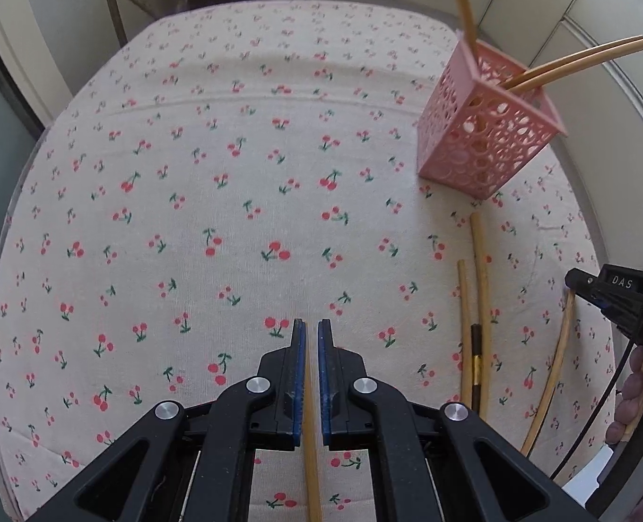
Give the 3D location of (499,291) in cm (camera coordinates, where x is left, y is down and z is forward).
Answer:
(-13.4, 2.3, 19.0)

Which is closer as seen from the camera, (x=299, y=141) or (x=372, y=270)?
(x=372, y=270)

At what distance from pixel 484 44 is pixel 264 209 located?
0.205 m

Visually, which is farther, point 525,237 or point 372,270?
point 525,237

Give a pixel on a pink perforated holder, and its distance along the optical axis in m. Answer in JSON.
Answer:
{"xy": [486, 126], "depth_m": 0.147}

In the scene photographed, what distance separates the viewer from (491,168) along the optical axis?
0.180m

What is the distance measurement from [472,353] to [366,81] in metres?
0.253

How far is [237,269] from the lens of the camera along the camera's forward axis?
0.171 meters

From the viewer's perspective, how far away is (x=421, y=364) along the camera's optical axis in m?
0.167

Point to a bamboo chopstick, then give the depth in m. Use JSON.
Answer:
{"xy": [312, 469], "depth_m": 0.137}

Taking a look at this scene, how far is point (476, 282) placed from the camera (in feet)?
0.624

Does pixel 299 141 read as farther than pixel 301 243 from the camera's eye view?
Yes

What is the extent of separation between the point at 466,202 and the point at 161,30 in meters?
0.430

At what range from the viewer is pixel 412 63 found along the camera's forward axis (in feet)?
0.858

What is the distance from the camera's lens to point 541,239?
0.705 ft

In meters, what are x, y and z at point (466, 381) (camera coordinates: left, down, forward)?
(-0.095, 0.079, 0.162)

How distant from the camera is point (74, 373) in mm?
130

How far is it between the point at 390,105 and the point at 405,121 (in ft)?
0.073

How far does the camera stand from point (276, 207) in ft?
0.616
